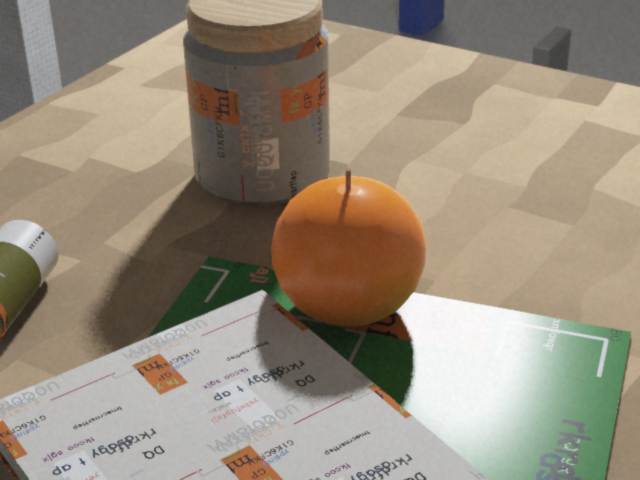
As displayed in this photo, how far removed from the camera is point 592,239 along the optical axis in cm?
60.7

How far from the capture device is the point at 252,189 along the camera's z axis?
62.9 cm

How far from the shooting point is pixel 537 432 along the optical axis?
0.479 meters

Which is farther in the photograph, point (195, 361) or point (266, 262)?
point (266, 262)

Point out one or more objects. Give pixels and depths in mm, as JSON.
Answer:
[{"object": "jar", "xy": [258, 97], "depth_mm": 599}]

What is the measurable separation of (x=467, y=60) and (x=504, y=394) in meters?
0.360

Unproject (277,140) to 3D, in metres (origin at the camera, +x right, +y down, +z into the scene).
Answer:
(-0.023, -0.053, 0.614)

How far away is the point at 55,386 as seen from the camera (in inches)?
19.05

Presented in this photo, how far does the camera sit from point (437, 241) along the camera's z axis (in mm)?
608

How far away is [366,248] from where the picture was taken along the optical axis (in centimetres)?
50.2

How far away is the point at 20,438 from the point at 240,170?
0.217 m

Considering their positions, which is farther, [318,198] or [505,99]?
[505,99]

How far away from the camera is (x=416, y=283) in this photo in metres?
0.526

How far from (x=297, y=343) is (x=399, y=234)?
66mm

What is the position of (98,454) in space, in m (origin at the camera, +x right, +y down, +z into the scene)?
(-0.087, 0.084, 0.449)

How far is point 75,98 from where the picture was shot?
76.2 cm

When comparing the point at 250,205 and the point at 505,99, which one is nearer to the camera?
the point at 250,205

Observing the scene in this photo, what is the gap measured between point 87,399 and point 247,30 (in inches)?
8.29
